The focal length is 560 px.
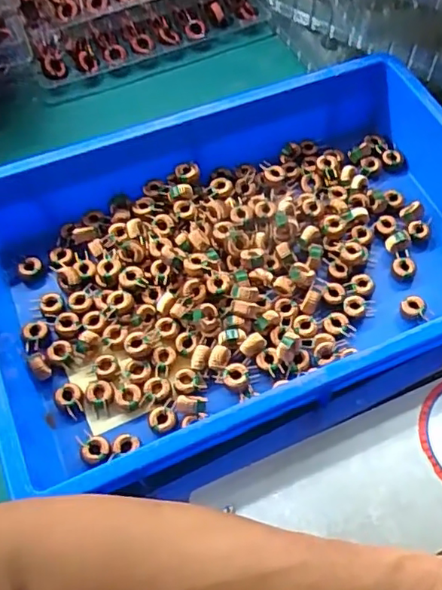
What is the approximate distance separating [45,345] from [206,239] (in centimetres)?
16.4

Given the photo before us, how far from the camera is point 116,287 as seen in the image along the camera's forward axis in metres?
0.50

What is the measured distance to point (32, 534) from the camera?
1.008ft

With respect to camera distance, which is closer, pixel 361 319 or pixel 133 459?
pixel 133 459

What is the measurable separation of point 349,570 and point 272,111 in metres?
0.41

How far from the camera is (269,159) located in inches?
22.17

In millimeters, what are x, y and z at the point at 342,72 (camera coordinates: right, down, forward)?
(117, -210, 540)

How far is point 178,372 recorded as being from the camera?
1.496ft

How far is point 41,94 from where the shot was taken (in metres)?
0.65

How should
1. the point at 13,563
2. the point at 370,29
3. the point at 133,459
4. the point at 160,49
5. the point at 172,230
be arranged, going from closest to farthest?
1. the point at 13,563
2. the point at 133,459
3. the point at 172,230
4. the point at 370,29
5. the point at 160,49

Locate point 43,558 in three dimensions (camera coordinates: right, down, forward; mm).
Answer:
(-94, 141, 302)

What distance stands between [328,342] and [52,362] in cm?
22.6

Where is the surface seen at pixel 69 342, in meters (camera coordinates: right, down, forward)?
(-0.124, 0.041, 0.479)

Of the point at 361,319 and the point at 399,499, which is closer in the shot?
the point at 399,499

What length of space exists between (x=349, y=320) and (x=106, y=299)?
20.7 cm

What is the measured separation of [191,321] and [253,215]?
12.3cm

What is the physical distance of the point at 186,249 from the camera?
50.7cm

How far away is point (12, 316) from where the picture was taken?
492 mm

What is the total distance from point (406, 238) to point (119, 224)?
0.26 metres

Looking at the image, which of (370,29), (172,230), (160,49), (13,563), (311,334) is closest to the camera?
(13,563)

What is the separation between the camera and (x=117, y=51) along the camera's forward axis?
672mm

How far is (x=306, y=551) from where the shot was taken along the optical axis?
12.37 inches

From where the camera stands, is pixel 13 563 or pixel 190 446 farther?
pixel 190 446
